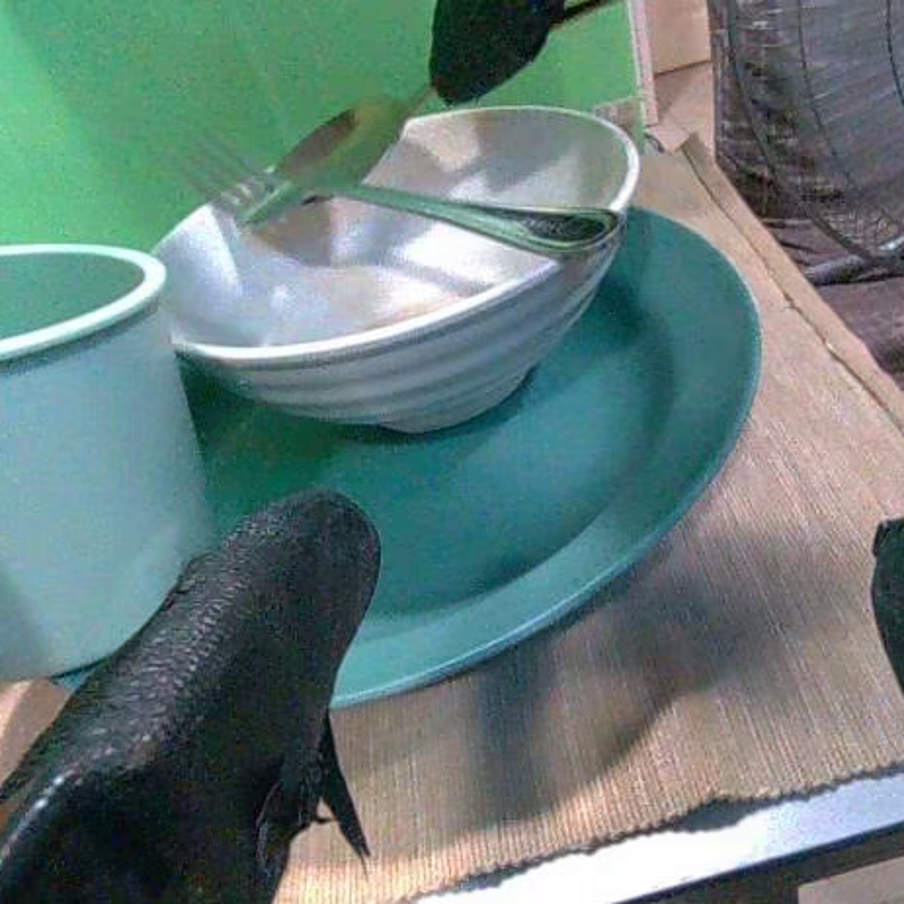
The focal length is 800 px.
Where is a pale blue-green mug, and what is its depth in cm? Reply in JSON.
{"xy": [65, 487], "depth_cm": 15.1}
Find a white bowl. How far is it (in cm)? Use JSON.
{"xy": [346, 313], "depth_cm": 27.7}
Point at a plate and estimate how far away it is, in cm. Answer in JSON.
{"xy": [506, 512], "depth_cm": 22.0}
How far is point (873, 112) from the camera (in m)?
0.560
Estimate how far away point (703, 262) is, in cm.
24.1
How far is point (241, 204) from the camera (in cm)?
26.4
